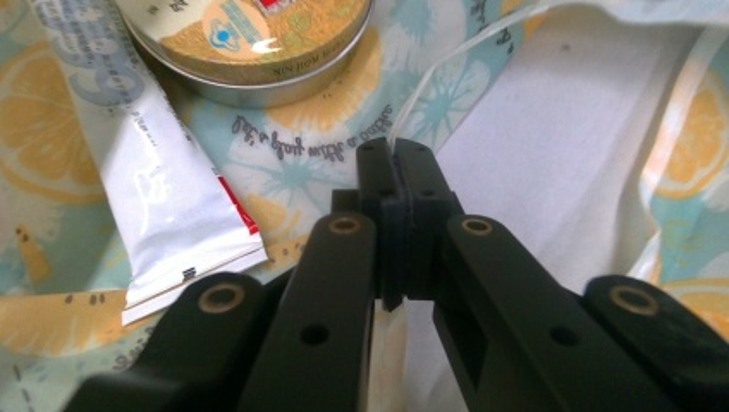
> Does the point at (x=202, y=102) lie beyond 7 cm of the camera?
yes
> If I'm looking through this camera, how far away is the point at (x=427, y=95)? Give it in centimeters. Just the number.
11.9
> Measure how far the point at (x=66, y=133) and the point at (x=427, y=95) are from each other. Give it in centimeters. Just the number.
10.5
> Please verify whether the lens is less than 20 cm from the point at (x=606, y=256).
yes
> Along the viewing direction, how far away is the point at (x=66, y=133)? Give it in centimeters. Just the number.
10.3
